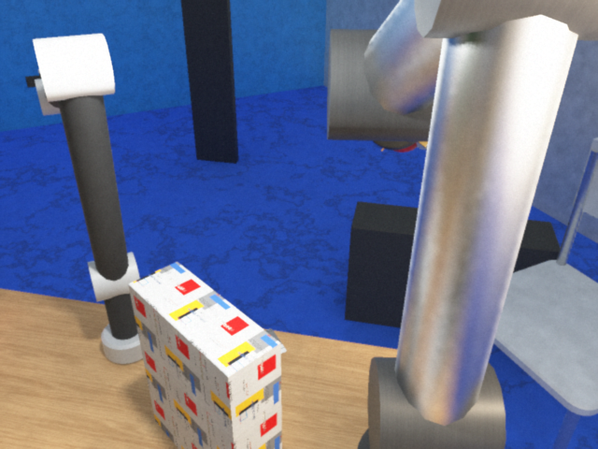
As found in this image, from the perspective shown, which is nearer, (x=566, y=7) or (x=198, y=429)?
(x=566, y=7)

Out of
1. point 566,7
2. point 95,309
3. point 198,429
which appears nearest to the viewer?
point 566,7

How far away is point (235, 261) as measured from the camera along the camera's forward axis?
2370 millimetres

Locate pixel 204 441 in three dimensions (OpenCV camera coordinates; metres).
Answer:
(-0.099, 0.227, 0.560)

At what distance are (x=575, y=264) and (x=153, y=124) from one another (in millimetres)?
2783

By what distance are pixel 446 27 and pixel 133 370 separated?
622mm

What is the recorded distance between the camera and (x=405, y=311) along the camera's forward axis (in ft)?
1.567

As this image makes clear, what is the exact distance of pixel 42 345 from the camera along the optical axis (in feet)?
2.574

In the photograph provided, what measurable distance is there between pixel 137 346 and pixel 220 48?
2.421 m

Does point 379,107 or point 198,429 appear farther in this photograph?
point 198,429

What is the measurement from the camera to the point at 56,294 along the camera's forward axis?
2.166 m

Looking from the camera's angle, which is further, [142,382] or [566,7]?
[142,382]

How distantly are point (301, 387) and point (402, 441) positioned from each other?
246 mm

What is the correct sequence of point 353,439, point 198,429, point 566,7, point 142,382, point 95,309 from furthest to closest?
point 95,309
point 142,382
point 353,439
point 198,429
point 566,7

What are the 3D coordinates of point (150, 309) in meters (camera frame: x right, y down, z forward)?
(-0.148, 0.084, 0.534)

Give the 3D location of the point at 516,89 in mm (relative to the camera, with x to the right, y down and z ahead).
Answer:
(133, -82, 327)

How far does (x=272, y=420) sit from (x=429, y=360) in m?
0.173

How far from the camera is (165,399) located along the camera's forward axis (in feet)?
1.991

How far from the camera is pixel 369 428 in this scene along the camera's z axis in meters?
0.577

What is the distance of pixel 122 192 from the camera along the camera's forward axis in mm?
2911

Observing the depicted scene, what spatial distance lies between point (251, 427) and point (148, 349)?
0.155 m

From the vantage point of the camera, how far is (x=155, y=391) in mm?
625

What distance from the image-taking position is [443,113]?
14.31 inches
